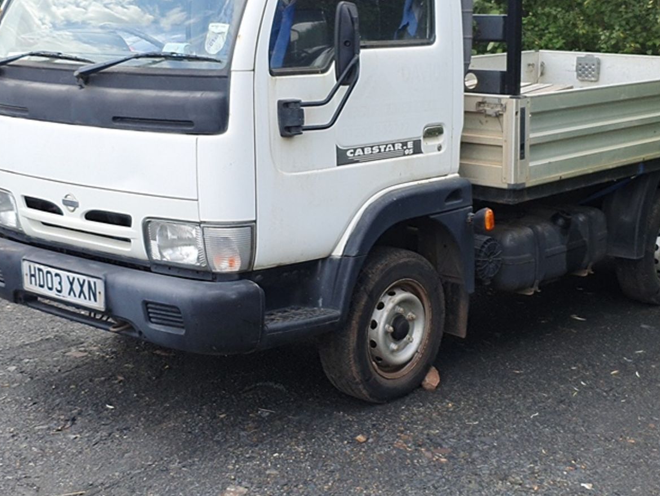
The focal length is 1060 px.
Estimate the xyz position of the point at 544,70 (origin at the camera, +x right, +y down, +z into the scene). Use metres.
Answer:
(1.58, -1.31, 7.74)

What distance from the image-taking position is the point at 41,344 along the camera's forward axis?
592 cm

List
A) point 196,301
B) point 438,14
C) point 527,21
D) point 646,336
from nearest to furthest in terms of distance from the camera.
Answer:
point 196,301 < point 438,14 < point 646,336 < point 527,21

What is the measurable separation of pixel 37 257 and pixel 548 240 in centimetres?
264

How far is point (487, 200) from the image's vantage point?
211 inches

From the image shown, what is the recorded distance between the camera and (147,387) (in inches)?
207

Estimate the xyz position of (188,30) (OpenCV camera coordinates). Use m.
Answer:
(-0.59, -0.91, 4.38)

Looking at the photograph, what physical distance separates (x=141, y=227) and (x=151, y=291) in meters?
0.28

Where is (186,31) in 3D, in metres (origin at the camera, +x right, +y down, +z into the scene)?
(-0.60, -0.90, 4.38)

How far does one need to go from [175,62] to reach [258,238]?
2.62 ft

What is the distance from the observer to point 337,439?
4707 millimetres

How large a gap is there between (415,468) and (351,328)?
2.27 ft

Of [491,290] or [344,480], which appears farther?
[491,290]

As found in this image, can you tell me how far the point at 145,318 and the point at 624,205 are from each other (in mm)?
3223

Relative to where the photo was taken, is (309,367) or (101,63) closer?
(101,63)

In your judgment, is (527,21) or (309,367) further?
(527,21)

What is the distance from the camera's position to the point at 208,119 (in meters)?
4.14

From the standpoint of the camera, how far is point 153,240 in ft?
14.3

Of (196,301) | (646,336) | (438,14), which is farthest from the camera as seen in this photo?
(646,336)

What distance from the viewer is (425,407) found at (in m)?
5.05

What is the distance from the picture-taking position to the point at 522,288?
220 inches

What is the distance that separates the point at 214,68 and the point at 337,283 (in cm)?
107

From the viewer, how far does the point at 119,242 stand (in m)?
4.51
